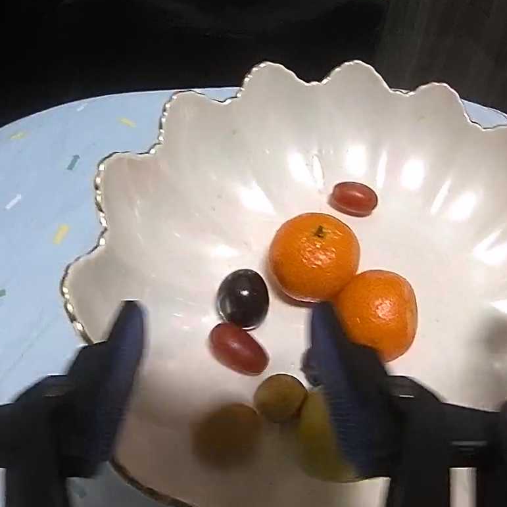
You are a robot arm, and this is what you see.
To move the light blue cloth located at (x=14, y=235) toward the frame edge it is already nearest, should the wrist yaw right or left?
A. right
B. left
A. right
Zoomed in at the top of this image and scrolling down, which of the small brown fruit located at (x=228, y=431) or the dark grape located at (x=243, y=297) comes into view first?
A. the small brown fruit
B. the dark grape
B. the dark grape
